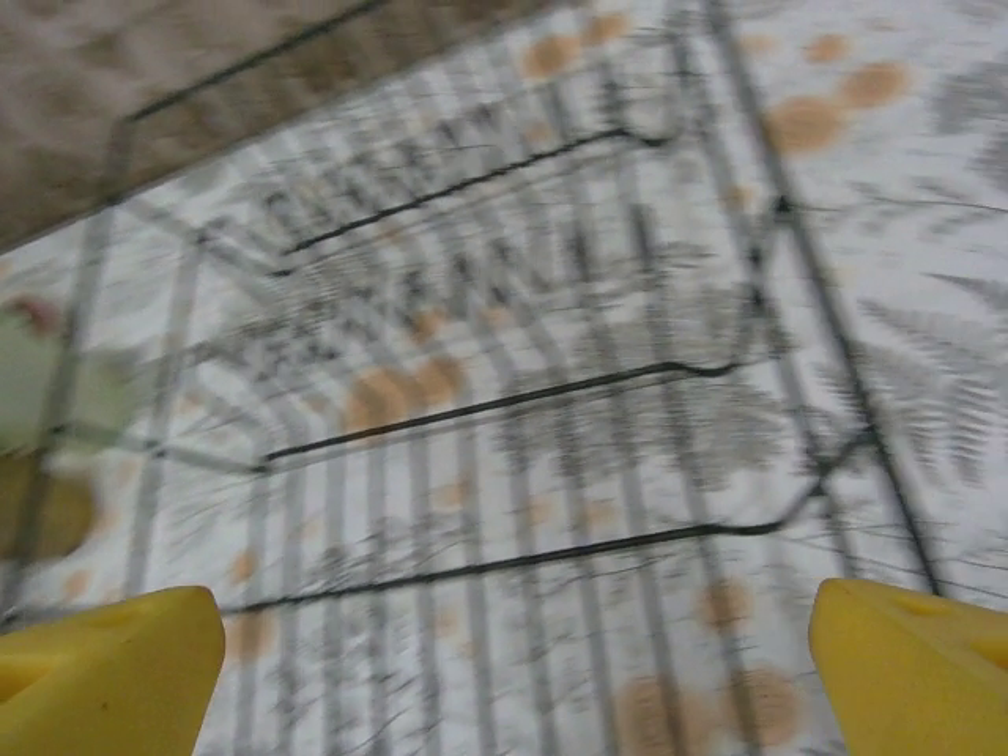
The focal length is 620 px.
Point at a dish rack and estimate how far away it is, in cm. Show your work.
Pixel: (481, 363)
Endpoints: (120, 540), (828, 279)
Size in pixels = √((828 - 120)² + (540 - 279)²) = 755 px
True size ≈ 44.7 cm
Distance from the camera = focal length · true size / size in pixels = 620 · 44.7 / 755 = 36.7 cm
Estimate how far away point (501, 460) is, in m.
0.32
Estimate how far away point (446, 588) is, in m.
0.30
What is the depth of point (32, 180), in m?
0.58
